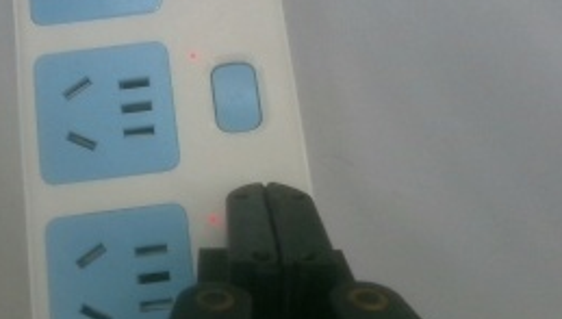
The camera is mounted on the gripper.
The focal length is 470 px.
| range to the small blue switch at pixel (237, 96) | 12 cm. |
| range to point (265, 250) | 8 cm. |
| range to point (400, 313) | 7 cm. |
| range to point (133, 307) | 10 cm. |
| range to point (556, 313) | 15 cm. |
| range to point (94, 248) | 11 cm. |
